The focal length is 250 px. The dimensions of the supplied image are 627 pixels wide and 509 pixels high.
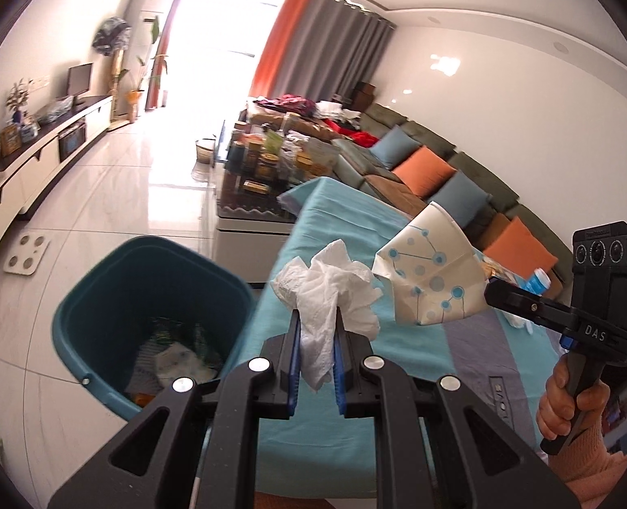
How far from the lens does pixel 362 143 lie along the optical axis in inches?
92.37

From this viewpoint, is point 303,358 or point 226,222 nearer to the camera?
point 303,358

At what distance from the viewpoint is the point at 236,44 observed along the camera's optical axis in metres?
2.474

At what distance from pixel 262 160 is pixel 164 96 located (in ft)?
10.060

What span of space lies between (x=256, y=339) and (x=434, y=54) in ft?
11.175

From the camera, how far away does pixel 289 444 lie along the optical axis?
12.4 centimetres

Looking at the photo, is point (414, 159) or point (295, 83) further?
point (295, 83)

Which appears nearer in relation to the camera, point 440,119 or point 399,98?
point 440,119

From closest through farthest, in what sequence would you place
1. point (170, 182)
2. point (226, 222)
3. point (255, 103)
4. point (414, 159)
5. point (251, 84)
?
point (226, 222) → point (170, 182) → point (414, 159) → point (255, 103) → point (251, 84)

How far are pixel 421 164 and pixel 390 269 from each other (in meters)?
1.948

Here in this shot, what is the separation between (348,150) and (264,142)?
114.7cm

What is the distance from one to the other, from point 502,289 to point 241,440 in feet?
0.620

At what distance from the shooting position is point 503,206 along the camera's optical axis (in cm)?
139.4

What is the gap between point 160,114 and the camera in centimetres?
239.7

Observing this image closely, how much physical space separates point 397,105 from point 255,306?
3.271 m

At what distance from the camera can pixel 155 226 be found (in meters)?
1.157

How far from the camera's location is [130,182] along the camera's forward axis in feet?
4.308

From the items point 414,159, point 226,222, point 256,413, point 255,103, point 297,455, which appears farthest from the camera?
point 255,103

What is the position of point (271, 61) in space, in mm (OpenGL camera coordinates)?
(-566, 2588, -2587)

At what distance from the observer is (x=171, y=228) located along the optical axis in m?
1.197

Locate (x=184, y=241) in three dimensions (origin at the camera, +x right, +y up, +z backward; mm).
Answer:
(-663, 67, -1172)

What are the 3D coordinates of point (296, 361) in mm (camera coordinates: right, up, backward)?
(-6, -37, -82)

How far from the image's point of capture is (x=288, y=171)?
102.7 centimetres
